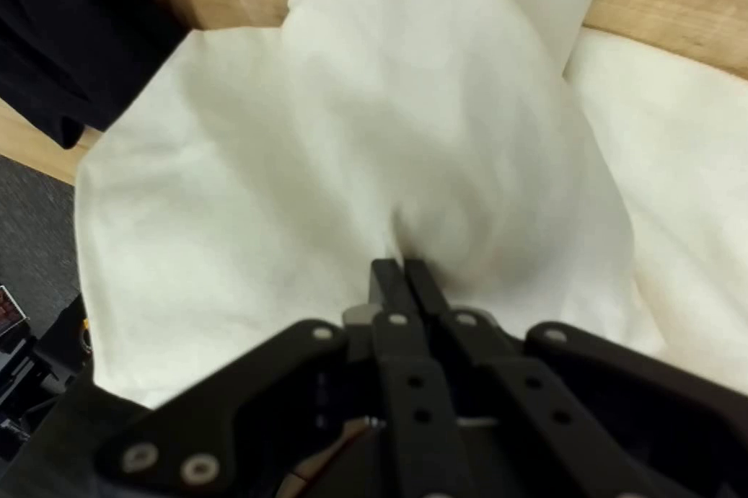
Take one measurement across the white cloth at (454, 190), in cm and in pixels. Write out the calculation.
Actual size: about 23.1 cm
Edges: (76, 196), (688, 187)
Size in pixels = sqrt((688 - 76)^2 + (196 - 187)^2) = 612 px
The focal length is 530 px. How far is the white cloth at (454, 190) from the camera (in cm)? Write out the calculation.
Distance = focal length * actual size / size in pixels = 530 * 23.1 / 612 = 20.0 cm
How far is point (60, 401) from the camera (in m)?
2.07
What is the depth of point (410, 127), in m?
0.18
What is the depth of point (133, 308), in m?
0.19
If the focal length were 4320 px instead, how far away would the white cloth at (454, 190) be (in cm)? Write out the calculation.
Distance = focal length * actual size / size in pixels = 4320 * 23.1 / 612 = 163.1 cm
